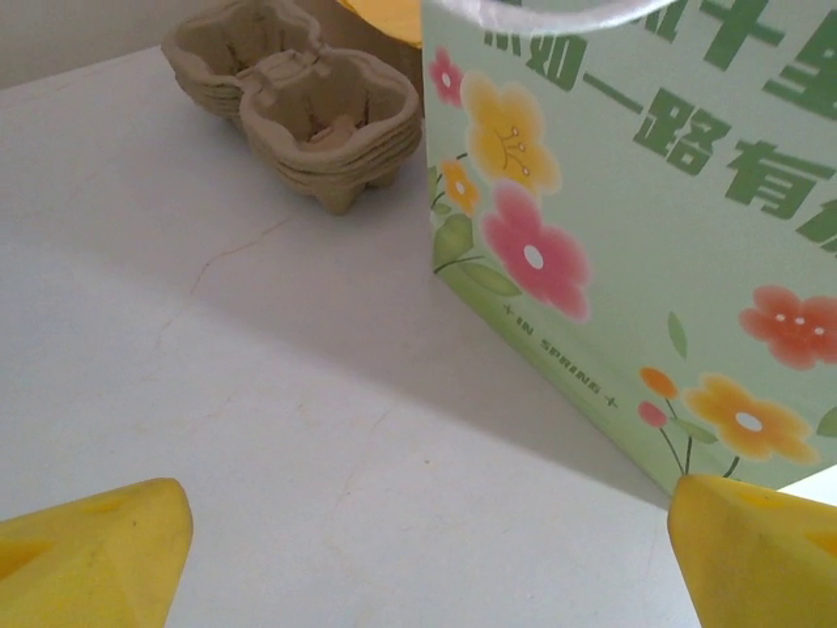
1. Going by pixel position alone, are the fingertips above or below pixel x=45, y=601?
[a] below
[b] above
b
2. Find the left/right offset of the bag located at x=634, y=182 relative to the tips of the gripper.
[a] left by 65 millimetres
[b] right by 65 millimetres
b
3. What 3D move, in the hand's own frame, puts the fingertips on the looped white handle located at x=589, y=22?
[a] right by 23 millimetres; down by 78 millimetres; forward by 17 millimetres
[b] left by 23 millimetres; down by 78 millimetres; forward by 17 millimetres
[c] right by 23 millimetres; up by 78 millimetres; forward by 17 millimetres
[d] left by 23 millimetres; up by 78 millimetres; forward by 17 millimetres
c
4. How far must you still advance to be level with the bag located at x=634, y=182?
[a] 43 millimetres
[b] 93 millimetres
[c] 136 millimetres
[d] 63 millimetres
b
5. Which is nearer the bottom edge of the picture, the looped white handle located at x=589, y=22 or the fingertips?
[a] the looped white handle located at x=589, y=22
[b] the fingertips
b
